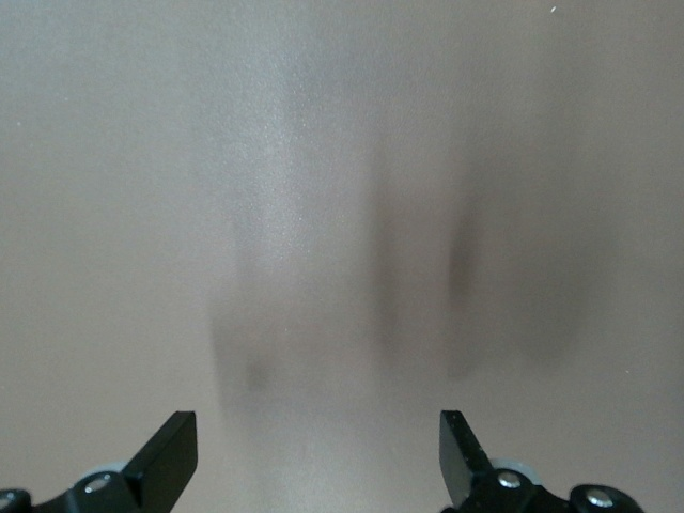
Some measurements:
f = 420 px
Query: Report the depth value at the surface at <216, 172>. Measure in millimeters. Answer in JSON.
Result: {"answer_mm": 172}
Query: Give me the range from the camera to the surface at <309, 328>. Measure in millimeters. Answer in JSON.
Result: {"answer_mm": 184}
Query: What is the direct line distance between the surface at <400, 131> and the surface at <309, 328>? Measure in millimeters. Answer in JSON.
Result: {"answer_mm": 92}
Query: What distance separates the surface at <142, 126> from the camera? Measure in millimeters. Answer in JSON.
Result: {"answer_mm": 170}
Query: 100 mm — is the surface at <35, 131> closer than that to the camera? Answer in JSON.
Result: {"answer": false}
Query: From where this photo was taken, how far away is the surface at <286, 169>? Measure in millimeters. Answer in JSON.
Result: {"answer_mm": 171}
